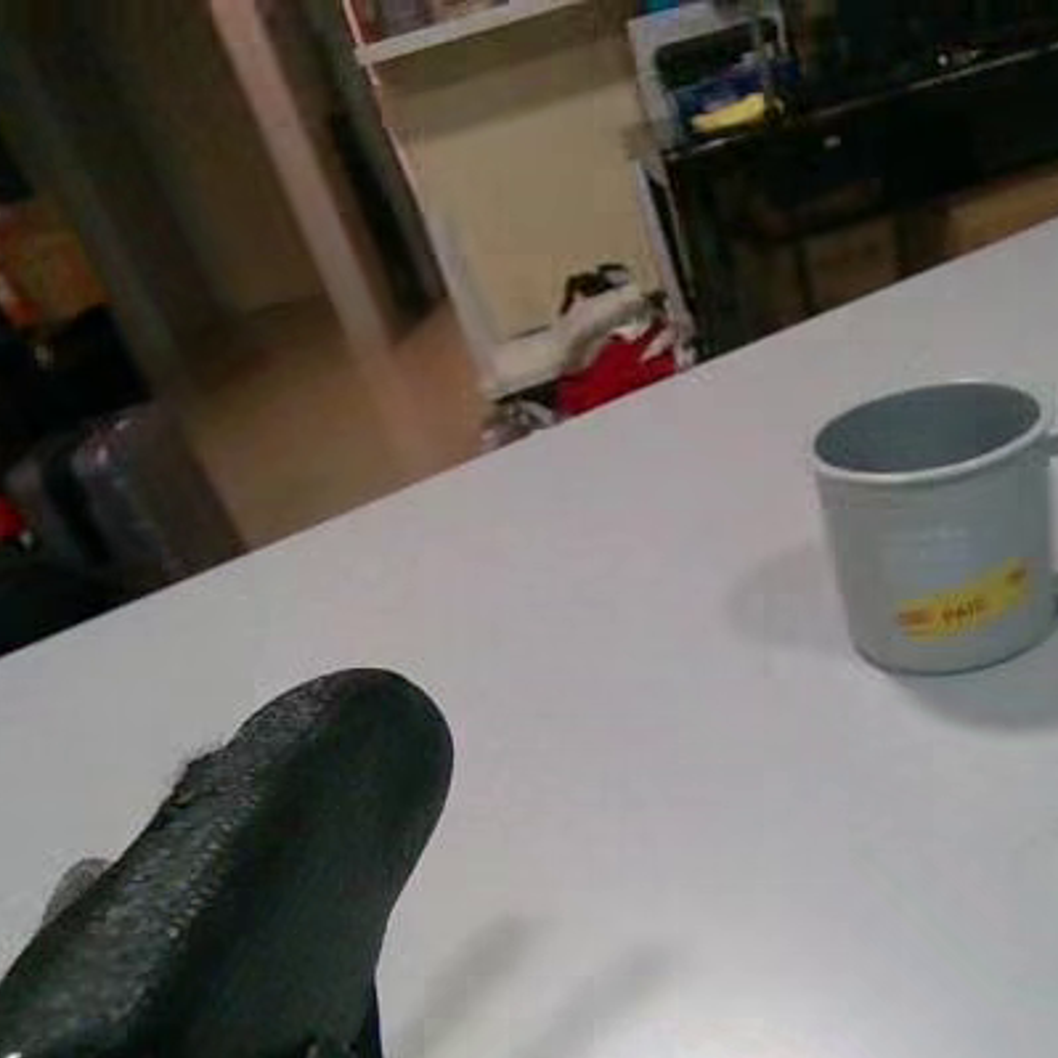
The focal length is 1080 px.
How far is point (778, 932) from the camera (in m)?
0.293
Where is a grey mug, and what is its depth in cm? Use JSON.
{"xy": [942, 526], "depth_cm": 33.8}
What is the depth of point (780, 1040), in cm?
26.4
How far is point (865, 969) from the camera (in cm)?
27.6
